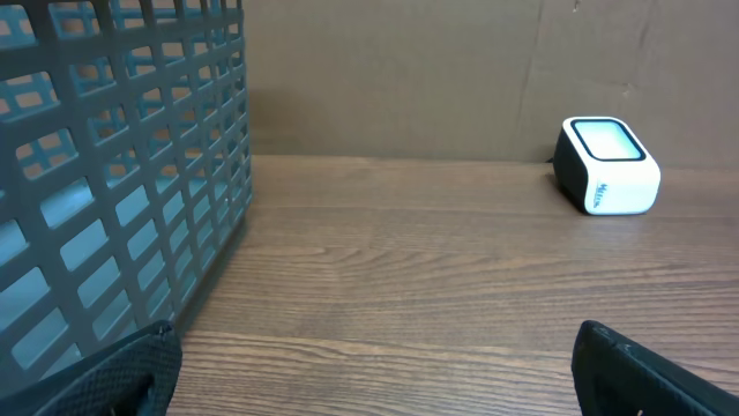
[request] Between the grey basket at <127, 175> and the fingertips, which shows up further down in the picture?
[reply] the fingertips
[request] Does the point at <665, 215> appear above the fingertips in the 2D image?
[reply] yes
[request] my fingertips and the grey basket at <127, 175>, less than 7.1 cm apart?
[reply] no
